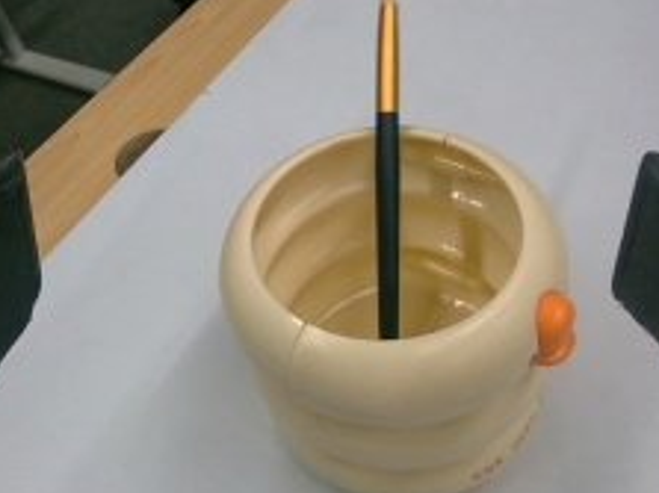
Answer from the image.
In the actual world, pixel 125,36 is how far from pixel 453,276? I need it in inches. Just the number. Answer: 66.6
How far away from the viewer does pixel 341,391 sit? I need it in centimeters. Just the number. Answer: 17.1
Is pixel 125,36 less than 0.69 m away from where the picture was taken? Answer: no
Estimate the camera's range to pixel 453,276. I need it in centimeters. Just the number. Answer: 26.9
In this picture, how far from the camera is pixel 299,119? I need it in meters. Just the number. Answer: 0.376
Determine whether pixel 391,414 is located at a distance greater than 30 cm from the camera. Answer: no
